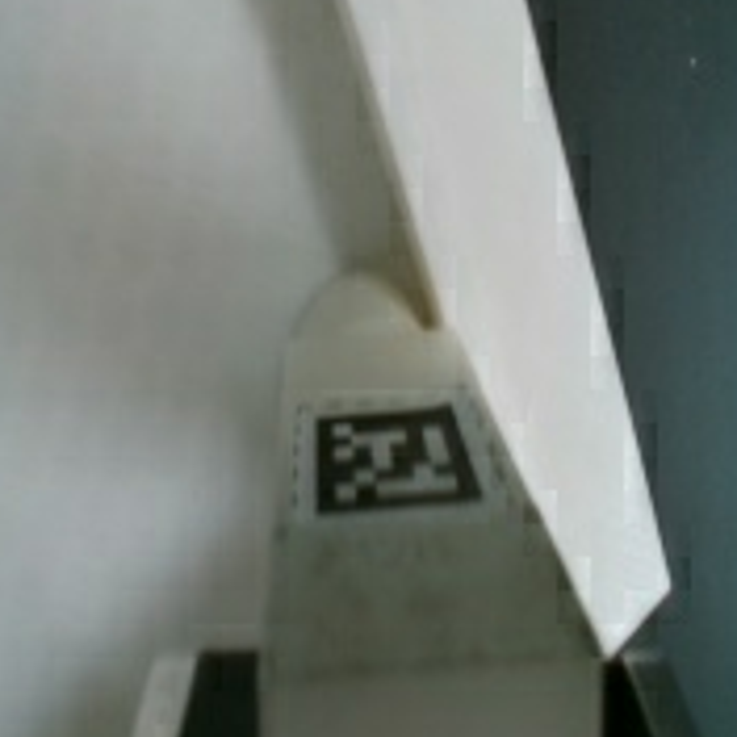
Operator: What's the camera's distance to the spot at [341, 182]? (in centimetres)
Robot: 14 centimetres
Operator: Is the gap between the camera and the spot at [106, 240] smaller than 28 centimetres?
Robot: Yes
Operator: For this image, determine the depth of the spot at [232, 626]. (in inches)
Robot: 6 inches
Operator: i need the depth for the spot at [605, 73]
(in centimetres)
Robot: 15 centimetres
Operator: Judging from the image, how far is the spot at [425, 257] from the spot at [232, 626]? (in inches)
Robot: 3 inches
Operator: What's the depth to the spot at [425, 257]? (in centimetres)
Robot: 12 centimetres
